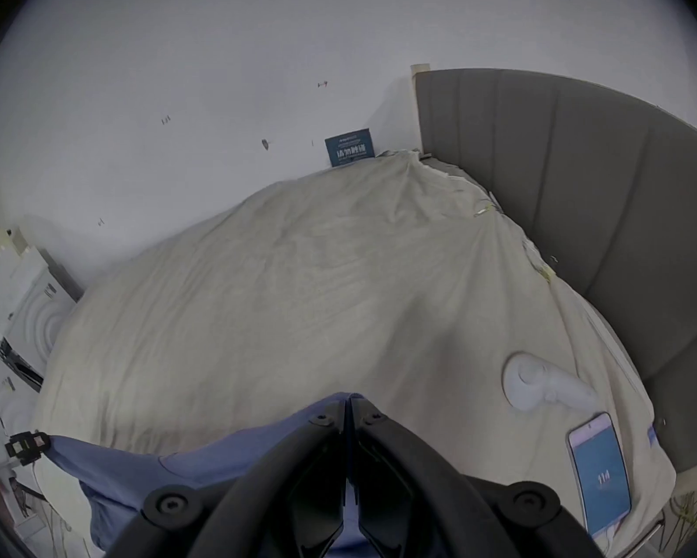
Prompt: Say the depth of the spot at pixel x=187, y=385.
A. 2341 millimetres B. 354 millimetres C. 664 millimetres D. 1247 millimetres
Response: B. 354 millimetres

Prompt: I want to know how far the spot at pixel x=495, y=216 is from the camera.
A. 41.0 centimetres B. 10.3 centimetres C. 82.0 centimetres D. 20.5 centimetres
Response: A. 41.0 centimetres

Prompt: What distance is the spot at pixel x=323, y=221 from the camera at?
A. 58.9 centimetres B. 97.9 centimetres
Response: A. 58.9 centimetres

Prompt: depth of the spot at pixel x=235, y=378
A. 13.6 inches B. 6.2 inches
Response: A. 13.6 inches

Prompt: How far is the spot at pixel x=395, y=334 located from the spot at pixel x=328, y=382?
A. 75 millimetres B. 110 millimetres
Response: B. 110 millimetres

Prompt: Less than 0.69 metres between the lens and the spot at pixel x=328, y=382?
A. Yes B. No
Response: A. Yes

